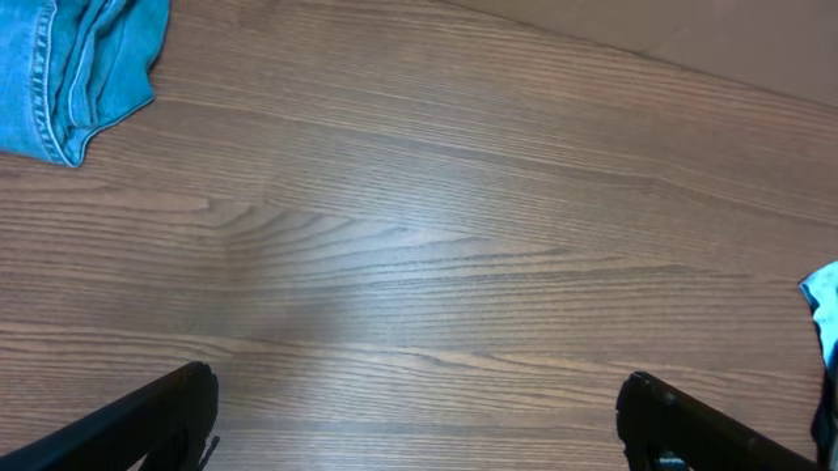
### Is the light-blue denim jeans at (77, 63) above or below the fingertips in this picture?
above

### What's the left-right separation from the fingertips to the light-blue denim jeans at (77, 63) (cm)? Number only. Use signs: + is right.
-27.7

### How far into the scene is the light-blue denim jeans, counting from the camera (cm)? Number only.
34.0

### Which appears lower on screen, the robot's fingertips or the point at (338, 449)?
the point at (338, 449)

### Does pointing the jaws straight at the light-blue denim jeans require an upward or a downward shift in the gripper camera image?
up

